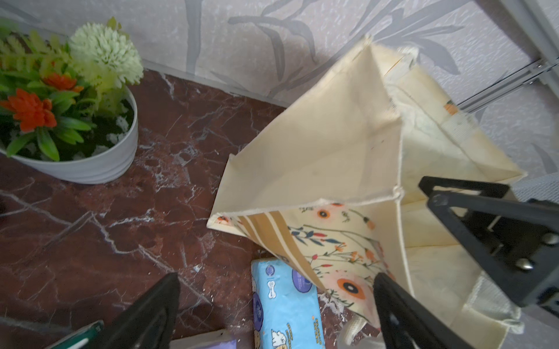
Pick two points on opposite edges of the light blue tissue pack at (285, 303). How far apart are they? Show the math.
True size ≈ 10.7 cm
Edge pixels: (253, 305), (318, 302)
Apparent size = √((318 − 253)² + (305 − 302)²) = 65 px
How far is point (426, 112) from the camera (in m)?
0.28
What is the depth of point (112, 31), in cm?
21.4
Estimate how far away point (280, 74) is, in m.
0.49
